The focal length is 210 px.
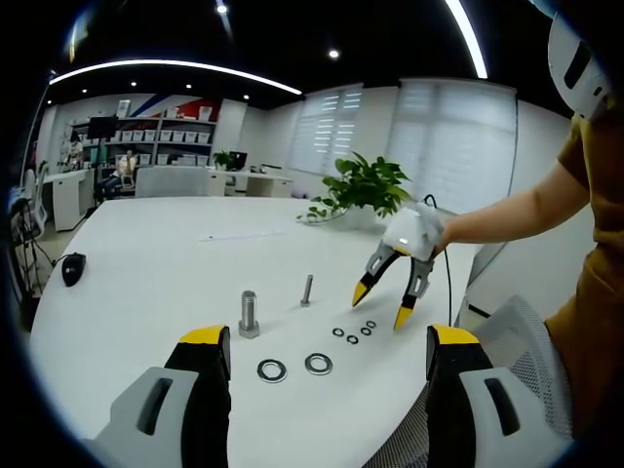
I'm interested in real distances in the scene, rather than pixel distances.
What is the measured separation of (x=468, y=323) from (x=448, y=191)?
4.747ft

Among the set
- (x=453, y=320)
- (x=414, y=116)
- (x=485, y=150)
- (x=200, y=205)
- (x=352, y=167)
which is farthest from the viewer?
(x=414, y=116)

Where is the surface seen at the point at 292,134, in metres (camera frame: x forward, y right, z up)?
(4.101, -0.692, 2.319)

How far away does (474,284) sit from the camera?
774mm

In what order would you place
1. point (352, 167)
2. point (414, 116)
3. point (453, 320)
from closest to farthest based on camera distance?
point (453, 320), point (352, 167), point (414, 116)

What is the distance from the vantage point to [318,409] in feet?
0.55

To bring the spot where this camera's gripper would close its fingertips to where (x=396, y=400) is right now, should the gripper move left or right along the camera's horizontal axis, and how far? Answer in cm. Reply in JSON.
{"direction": "right", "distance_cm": 8.6}

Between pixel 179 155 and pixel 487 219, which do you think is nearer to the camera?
pixel 487 219

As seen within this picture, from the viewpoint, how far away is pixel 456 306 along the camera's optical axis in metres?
0.44

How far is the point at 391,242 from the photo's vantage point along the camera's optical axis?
265 mm

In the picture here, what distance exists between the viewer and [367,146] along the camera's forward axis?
108.15 inches

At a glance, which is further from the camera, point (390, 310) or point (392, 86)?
point (392, 86)

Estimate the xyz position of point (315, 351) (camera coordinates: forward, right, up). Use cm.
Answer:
(25.2, -1.1, -15.4)

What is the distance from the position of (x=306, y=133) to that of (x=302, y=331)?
13.681ft

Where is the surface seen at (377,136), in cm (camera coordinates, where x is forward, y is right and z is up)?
(260.7, 77.5, 146.8)

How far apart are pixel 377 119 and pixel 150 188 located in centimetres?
288.5

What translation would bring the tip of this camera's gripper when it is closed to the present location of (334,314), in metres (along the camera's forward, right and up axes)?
(0.226, 0.017, -0.072)

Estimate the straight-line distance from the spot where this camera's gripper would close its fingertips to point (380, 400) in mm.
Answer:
166

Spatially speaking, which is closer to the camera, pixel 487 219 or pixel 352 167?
pixel 487 219

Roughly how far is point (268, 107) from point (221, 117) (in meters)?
1.35

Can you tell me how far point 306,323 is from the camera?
0.30 m

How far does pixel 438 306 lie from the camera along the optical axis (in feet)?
1.39

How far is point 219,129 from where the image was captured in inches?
166.76

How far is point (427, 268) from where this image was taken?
0.946 ft

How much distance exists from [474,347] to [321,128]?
13.134ft

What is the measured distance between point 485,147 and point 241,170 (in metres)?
3.76

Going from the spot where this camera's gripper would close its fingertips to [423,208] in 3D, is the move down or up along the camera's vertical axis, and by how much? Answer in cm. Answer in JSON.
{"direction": "up", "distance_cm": 9.9}
